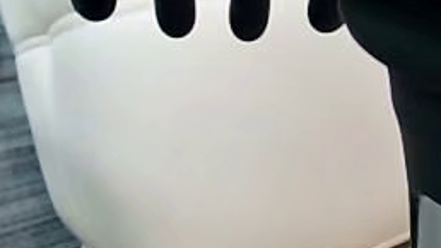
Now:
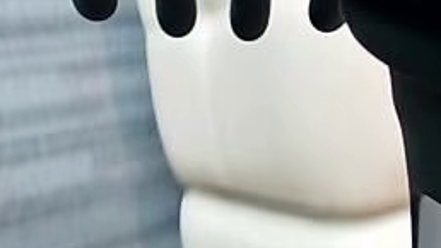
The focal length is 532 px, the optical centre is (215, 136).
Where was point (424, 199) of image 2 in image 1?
on the gripper
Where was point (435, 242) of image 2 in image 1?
on the gripper
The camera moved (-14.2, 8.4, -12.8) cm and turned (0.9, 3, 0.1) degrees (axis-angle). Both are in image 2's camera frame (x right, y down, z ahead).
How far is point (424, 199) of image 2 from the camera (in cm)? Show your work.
Match in image 1: it moves with the camera, so can't triangulate
Depth ≈ 7.6 cm
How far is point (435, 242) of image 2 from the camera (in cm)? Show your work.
Match in image 1: it moves with the camera, so can't triangulate
Depth ≈ 7.8 cm
